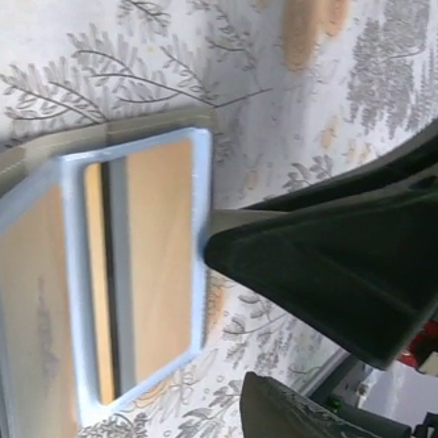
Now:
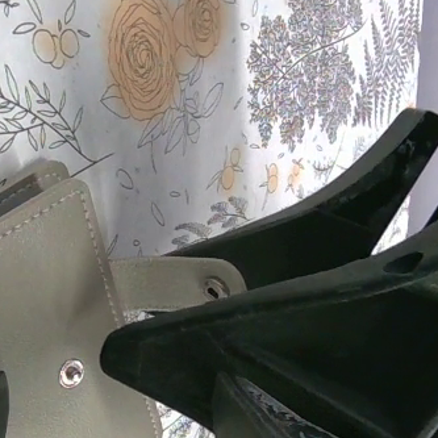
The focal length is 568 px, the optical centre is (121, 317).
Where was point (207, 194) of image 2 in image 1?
[313, 145]
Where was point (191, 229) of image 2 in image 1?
[299, 169]
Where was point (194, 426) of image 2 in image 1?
[271, 338]
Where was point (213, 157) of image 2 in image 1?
[322, 117]
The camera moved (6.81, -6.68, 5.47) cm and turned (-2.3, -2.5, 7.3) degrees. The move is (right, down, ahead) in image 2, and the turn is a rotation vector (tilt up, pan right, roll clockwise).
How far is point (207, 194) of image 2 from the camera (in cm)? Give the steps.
In image 1: (313, 145)
Lens distortion: small
Without the rotation = (313, 145) rotated by (2.3, 2.5, -7.3) degrees = (318, 92)
Parallax in x = 318 - 207 = 111 px
Pixels from centre = 318 - 121 = 197 px
Depth = (focal length * move right - pixels from centre * move ahead) / parallax = (568 * 6.81 - 197 * 5.47) / 111 = (3868.08 - 1077.59) / 111 = 2790.49 / 111 = 25.1 cm
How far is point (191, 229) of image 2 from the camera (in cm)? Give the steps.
In image 1: (299, 169)
Lens distortion: small
Without the rotation = (299, 169) rotated by (2.3, 2.5, -7.3) degrees = (307, 118)
Parallax in x = 307 - 191 = 116 px
Pixels from centre = 307 - 121 = 186 px
Depth = (focal length * move right - pixels from centre * move ahead) / parallax = (568 * 6.81 - 186 * 5.47) / 116 = (3868.08 - 1017.42) / 116 = 2850.66 / 116 = 24.6 cm
